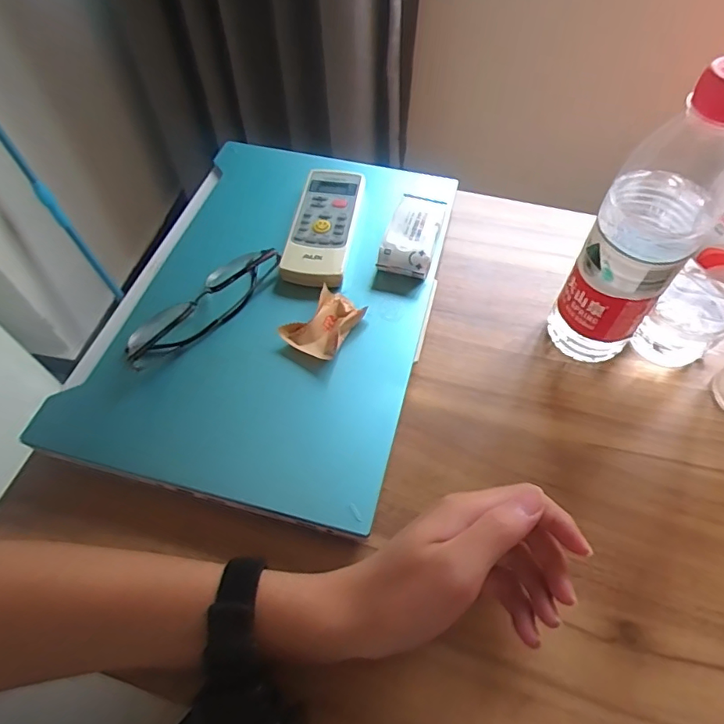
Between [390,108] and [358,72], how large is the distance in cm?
13.5

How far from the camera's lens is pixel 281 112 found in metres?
1.279

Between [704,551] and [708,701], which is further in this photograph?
[704,551]

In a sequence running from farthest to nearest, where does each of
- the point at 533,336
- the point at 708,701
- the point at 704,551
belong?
the point at 533,336 → the point at 704,551 → the point at 708,701

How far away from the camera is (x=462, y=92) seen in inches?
45.70

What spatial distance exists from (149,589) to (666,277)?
0.359m

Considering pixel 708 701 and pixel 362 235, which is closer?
pixel 708 701

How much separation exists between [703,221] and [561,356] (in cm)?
15.0

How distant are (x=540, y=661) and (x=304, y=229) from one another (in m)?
0.364

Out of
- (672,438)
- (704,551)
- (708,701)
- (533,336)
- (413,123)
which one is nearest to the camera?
(708,701)

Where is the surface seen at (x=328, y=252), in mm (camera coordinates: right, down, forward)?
(-28, -93, 418)

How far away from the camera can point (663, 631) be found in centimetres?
30.6

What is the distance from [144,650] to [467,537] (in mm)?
186

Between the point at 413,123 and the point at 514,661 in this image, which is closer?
the point at 514,661

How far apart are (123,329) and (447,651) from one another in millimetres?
338

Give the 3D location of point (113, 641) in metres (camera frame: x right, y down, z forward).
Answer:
(-0.134, 0.151, 0.280)

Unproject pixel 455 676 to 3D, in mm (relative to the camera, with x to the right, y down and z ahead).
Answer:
(56, 186, 301)

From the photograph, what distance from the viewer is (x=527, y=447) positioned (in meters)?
0.372

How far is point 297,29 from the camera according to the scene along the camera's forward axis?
3.661 ft

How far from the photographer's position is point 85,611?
0.909 feet

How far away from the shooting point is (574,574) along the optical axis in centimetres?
32.6

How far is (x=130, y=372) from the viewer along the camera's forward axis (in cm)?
37.3

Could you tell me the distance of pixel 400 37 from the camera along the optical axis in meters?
1.002
